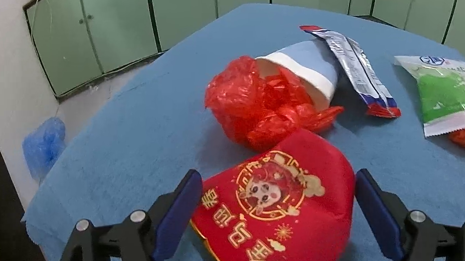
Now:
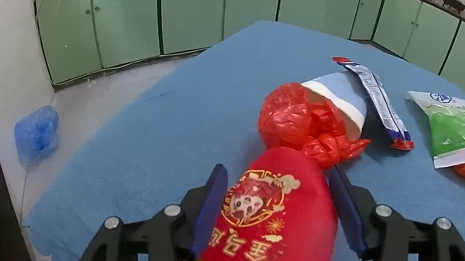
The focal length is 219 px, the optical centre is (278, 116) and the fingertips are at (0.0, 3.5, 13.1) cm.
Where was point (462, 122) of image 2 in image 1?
[455, 83]
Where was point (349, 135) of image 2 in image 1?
[316, 105]
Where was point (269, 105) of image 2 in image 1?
[214, 81]
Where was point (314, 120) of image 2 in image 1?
[271, 92]
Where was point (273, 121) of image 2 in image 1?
[217, 97]
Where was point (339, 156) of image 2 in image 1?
[298, 125]
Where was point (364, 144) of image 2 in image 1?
[334, 113]
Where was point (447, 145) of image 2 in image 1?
[439, 110]
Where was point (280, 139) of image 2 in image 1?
[229, 115]
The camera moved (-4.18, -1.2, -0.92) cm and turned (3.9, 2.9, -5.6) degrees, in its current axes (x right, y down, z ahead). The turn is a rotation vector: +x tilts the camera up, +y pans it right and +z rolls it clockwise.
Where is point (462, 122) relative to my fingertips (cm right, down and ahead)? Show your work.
Same point in image 1: (455, 83)
Lens distortion: too large to triangulate
Depth by eye ≈ 20.2 cm
Right of the camera ≈ 23.0 cm
Down from the camera ≈ 0.7 cm
From the fingertips = (right, down, depth) − fingertips = (23.0, 0.7, 20.2) − (0.0, 3.5, 13.1) = (23.0, -2.8, 7.1) cm
Is that point where the fingertips would close? no
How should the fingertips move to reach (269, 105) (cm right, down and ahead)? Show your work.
Same point in image 1: (214, 81)
Lens distortion: small
Without the rotation = (214, 81) rotated by (-3.9, -2.9, 5.6) degrees = (206, 89)
Shift in x = 206 − 269 = -63 px
Pixels from centre = 206 − 278 = -72 px
Depth = (focal length × move right − pixels from centre × move ahead) / shift = (219 × (-4.18) − (-72) × (-0.92)) / (-63) = (-915.42 − 66.24) / (-63) = -981.66 / (-63) = 15.6 cm
Right of the camera = (x − centre x) × depth / focal length = (269 − 278) × 15.6 / 219 = -0.6 cm
Down from the camera = (y − centre y) × depth / focal length = (105 − 116) × 15.6 / 219 = -0.8 cm
From the fingertips = (right, down, depth) − fingertips = (-0.6, -0.8, 15.6) − (0.0, 3.5, 13.1) = (-0.6, -4.3, 2.5) cm
Is that point where the fingertips would close? no
